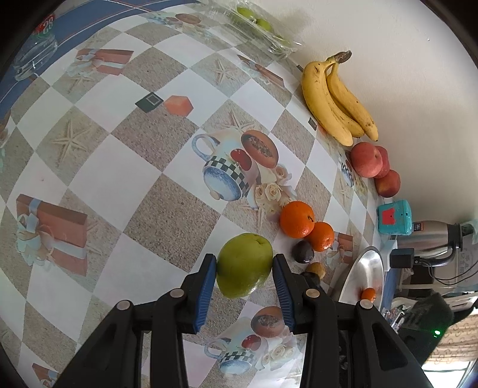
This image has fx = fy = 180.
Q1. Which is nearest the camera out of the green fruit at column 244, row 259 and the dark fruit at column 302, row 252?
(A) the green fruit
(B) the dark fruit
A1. A

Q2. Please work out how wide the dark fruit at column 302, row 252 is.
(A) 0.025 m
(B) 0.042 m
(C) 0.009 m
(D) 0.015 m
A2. A

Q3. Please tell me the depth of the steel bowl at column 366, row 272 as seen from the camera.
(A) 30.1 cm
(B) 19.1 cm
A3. A

